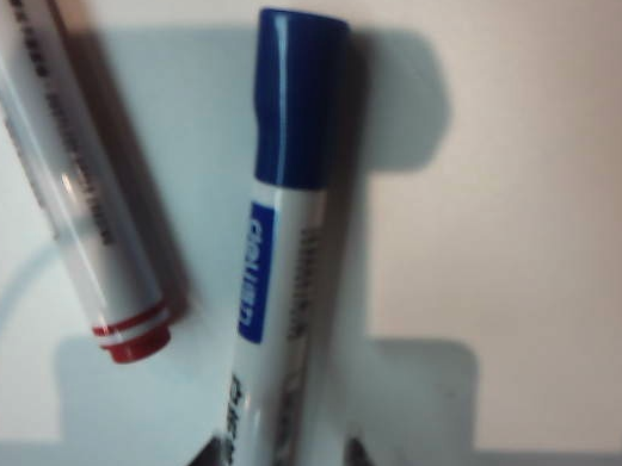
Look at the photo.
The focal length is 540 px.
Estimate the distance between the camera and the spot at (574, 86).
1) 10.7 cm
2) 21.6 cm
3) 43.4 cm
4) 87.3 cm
1
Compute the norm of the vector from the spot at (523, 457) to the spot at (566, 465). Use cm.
1.1 cm
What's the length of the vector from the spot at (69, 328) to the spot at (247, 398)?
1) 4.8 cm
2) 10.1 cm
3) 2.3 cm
1
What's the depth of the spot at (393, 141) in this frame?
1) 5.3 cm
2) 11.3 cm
2
